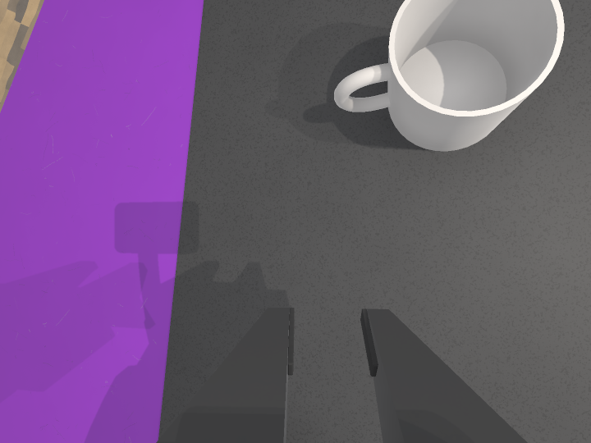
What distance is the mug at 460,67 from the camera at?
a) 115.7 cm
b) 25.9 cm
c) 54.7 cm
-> b) 25.9 cm
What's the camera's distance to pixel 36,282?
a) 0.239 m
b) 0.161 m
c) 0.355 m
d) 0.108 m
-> c) 0.355 m
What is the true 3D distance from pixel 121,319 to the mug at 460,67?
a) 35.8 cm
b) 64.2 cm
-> a) 35.8 cm
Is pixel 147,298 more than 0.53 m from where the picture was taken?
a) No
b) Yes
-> a) No
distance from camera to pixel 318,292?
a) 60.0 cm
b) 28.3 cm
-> b) 28.3 cm
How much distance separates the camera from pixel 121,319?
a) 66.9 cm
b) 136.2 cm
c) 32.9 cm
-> c) 32.9 cm
